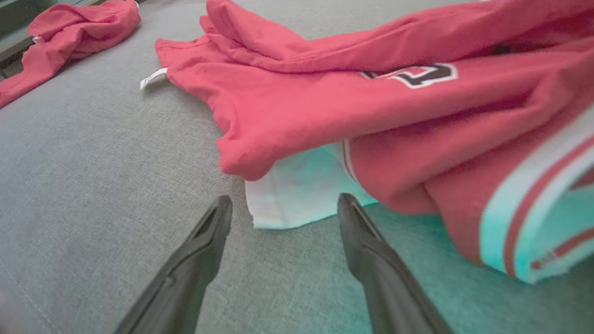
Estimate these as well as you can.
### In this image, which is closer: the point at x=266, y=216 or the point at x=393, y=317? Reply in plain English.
Looks like the point at x=393, y=317.

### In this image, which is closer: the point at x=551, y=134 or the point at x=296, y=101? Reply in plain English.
Looks like the point at x=551, y=134.

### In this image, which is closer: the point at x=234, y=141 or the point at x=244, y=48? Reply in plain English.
Looks like the point at x=234, y=141.

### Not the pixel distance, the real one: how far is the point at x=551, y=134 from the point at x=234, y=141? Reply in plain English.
About 125 mm apart.

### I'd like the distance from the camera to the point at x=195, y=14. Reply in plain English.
393 mm from the camera.

